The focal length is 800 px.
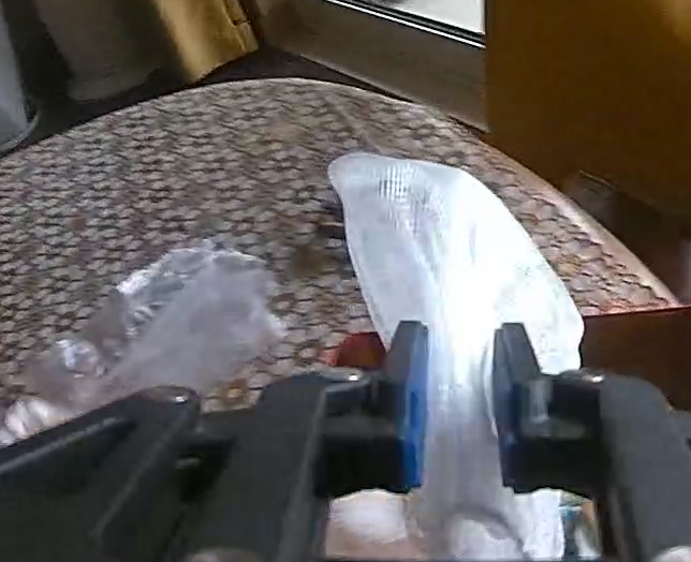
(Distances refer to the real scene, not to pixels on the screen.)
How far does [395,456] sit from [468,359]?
1.72 inches

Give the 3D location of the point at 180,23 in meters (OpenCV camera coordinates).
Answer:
(-0.370, -0.546, 1.652)

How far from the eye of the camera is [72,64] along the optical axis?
1.854 meters

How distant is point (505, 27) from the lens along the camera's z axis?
803mm

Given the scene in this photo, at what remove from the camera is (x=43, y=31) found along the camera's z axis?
6.114 feet

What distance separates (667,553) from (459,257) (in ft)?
0.342

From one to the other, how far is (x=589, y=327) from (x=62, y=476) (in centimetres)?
27.0

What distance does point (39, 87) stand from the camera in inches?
76.91

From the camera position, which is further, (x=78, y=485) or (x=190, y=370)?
(x=190, y=370)

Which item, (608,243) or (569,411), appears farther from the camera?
(608,243)

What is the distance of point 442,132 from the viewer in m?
0.544

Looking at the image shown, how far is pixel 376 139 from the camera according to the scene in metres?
0.563

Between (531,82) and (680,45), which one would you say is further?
(531,82)

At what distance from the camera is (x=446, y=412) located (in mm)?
145

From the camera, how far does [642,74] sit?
654mm

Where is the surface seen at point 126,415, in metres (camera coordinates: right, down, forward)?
(-0.029, 0.018, 0.101)

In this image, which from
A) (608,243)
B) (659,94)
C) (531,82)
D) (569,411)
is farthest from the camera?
(531,82)

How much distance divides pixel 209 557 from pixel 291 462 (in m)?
0.023

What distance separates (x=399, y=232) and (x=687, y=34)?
553 mm

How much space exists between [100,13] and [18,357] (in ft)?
4.696

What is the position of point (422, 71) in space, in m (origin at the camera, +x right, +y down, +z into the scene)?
(0.139, -0.387, 1.442)

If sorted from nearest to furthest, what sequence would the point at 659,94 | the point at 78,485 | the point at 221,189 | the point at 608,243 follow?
the point at 78,485 < the point at 608,243 < the point at 221,189 < the point at 659,94

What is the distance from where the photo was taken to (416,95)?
1.469 meters
